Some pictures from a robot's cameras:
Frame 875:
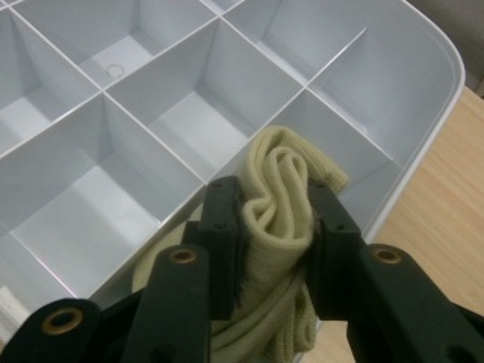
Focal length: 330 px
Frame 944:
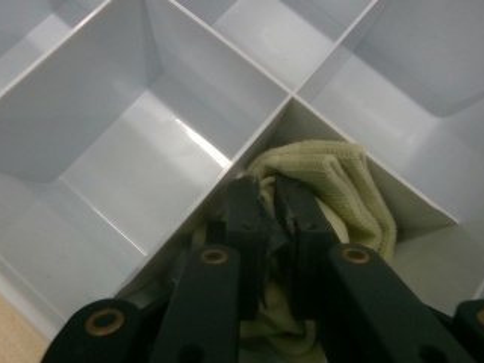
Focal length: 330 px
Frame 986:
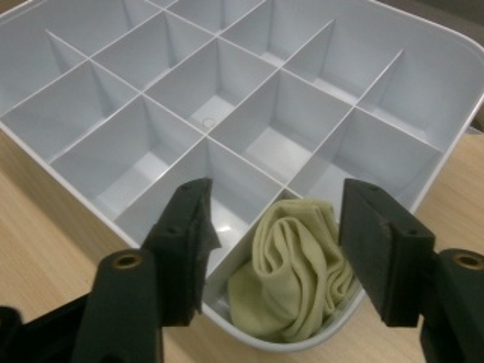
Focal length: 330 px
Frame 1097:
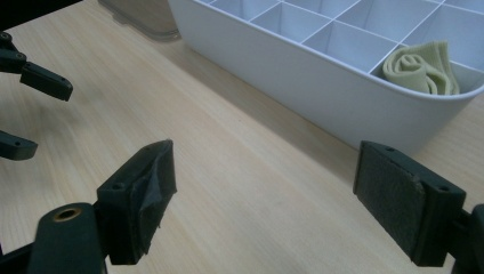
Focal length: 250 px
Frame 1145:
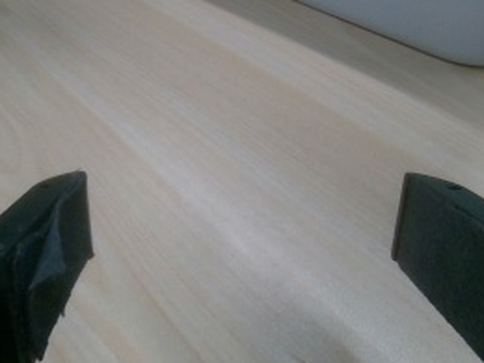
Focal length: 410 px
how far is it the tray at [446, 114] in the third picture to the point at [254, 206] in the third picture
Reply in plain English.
From the tray at [446, 114] in the third picture to the point at [254, 206] in the third picture it is 15.8 cm.
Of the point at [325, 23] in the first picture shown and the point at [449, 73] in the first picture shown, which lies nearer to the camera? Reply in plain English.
In the depth comparison of the point at [325, 23] in the first picture shown and the point at [449, 73] in the first picture shown, the closer one is the point at [449, 73] in the first picture shown.
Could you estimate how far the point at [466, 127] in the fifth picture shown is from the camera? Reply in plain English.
From the lens, the point at [466, 127] in the fifth picture shown is about 18.7 cm away.
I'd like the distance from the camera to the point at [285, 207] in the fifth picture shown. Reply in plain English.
Relative to the camera, the point at [285, 207] in the fifth picture shown sits at a depth of 16.8 cm.
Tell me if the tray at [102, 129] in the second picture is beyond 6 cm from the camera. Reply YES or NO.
YES
